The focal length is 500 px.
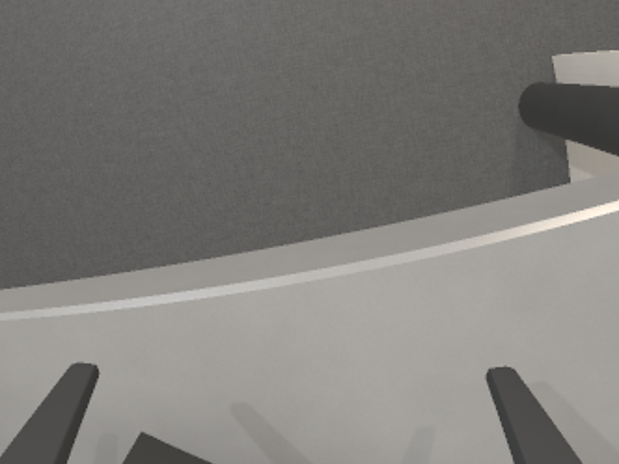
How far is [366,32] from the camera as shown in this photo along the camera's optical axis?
0.822 meters

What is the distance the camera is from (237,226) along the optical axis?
0.949m

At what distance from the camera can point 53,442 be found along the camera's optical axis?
84mm

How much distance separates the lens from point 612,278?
12.2cm

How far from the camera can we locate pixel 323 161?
898 mm

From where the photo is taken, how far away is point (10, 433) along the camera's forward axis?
15.9 centimetres

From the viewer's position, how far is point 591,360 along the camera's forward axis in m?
0.130

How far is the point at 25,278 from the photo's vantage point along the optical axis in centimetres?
103.3

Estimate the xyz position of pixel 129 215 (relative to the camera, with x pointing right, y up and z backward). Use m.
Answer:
(-0.363, 0.029, -0.961)

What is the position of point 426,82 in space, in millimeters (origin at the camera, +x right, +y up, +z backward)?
(210, 262, -842)

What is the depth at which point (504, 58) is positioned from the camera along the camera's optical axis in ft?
2.678
